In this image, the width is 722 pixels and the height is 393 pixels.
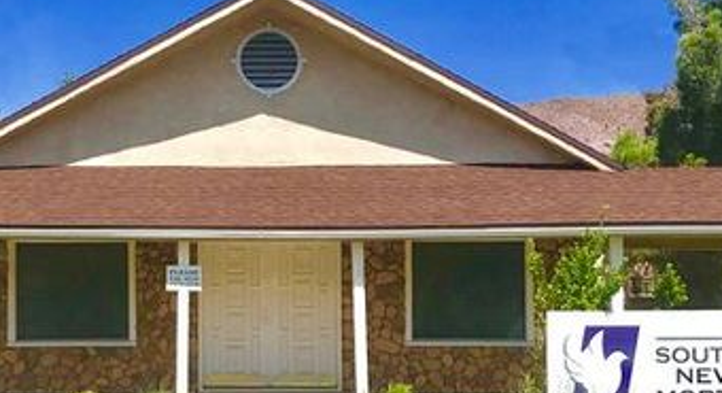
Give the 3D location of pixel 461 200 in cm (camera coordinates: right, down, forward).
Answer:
(138, 6, 1767)

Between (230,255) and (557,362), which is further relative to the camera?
(230,255)

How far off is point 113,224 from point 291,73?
413 cm

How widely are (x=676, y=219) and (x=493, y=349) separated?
3.24 m

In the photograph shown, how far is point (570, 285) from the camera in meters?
12.8

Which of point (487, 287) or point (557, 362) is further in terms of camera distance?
point (487, 287)

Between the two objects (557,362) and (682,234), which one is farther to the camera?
(682,234)

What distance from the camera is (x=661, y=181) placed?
1902 cm

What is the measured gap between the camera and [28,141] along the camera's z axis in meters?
19.0

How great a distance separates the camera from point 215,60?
19134 mm

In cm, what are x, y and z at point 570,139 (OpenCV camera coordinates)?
(312, -86, 1931)

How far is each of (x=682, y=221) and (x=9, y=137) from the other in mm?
9764

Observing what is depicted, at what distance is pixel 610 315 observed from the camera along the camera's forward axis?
12.5 metres

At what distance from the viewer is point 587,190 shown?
60.2ft

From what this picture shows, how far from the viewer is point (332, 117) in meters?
19.3

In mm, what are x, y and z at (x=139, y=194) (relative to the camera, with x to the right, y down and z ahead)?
(-3121, -30, 17745)

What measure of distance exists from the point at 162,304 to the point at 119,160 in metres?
2.43

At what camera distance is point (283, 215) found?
1704 centimetres

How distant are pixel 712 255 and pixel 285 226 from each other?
12.9m

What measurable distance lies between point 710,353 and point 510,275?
624cm

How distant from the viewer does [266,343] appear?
18.3 meters
